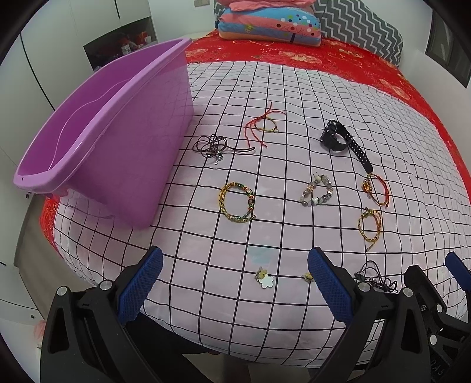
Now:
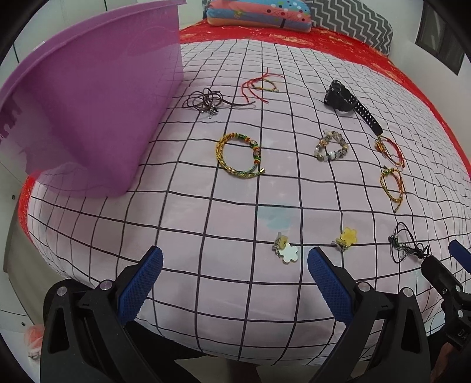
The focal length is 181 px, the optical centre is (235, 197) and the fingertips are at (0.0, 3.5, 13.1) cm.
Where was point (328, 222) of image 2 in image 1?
[301, 260]
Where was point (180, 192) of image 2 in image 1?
[191, 232]
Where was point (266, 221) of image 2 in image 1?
[252, 257]
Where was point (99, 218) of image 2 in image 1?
[127, 244]
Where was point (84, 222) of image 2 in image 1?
[114, 246]
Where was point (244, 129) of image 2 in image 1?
[243, 177]
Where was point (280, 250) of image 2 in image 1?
[259, 279]
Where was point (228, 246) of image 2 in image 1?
[224, 274]
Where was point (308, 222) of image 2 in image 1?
[285, 259]
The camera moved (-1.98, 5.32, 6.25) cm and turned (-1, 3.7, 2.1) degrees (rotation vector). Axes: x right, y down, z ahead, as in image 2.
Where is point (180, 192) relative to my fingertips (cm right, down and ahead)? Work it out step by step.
Same point in image 1: (191, 232)
Lens distortion: small
With the camera's turn undone = (191, 232) rotated by (1, -3.7, -2.1) degrees = (180, 231)
Parallax in y = 231 - 192 = 39 px
Pixels from centre = 231 - 197 = 34 px
Depth = (focal length · move down - pixels from centre · move ahead) / parallax = (181 · 5.32 - 34 · 6.25) / 39 = (962.92 - 212.5) / 39 = 750.42 / 39 = 19.2 cm
Right of the camera ≈ -6.2 cm
Down from the camera ≈ -0.5 cm
From the fingertips = (right, down, depth) - fingertips = (-6.2, -0.5, 19.2) - (0.0, 3.5, 13.1) = (-6.2, -4.0, 6.1) cm
Would closing now pinch that exact spot? no
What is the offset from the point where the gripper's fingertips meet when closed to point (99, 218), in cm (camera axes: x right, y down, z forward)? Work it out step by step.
Same point in image 1: (127, 244)
Lens distortion: too large to triangulate
Depth ≈ 17.5 cm
Right of the camera ≈ -16.9 cm
Down from the camera ≈ 2.6 cm
From the fingertips = (right, down, depth) - fingertips = (-16.9, 2.6, 17.5) - (0.0, 3.5, 13.1) = (-16.9, -0.9, 4.4) cm
Would closing now pinch that exact spot? no
